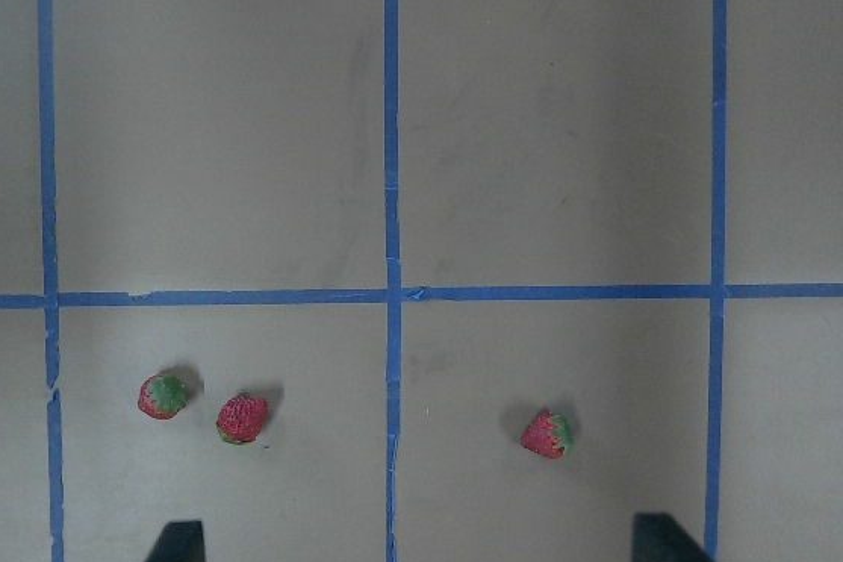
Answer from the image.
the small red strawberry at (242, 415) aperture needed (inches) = 1.2
